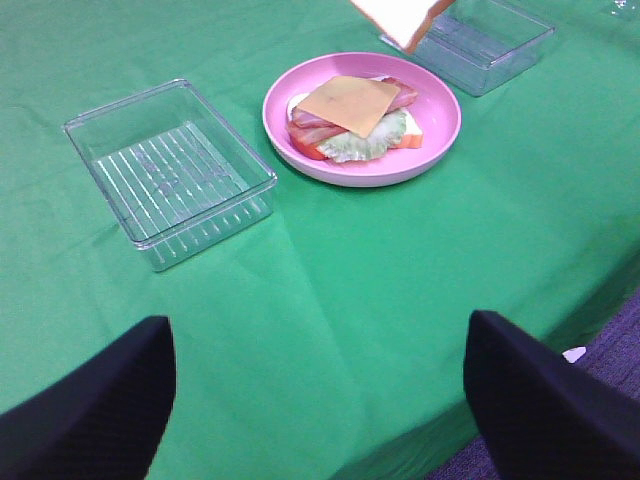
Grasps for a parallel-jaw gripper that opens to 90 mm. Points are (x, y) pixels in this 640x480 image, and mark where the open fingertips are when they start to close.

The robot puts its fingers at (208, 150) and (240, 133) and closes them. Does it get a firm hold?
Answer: Yes

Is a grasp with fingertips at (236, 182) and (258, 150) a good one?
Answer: No

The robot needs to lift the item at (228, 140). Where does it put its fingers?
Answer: [[95, 212], [125, 199]]

